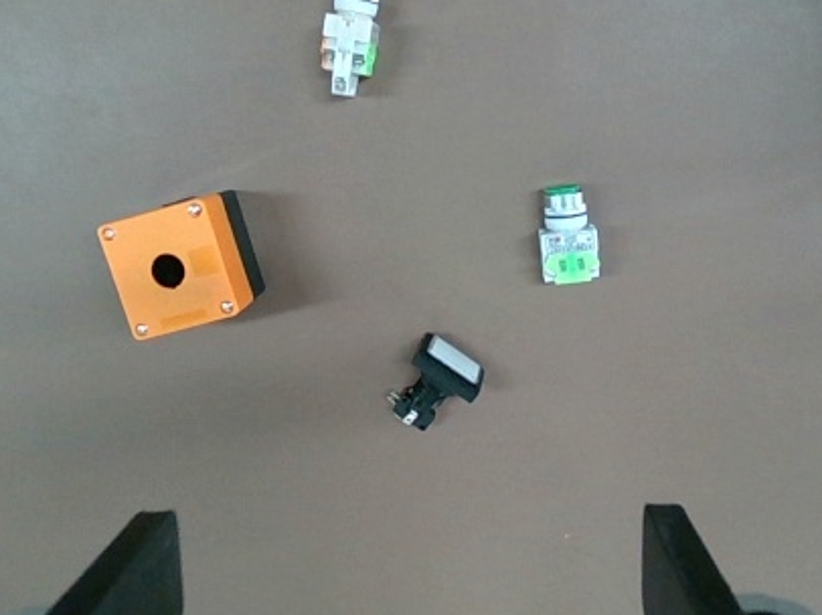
### The gripper needs to line up with the orange box seen at 183,261; what side-to-side move does that take? Round it. Don't use digits.
left: seven inches

### How far ahead of the fingertips, along the gripper's axis, is the orange box seen at 183,261? Round it. Don't use digits.
thirteen inches

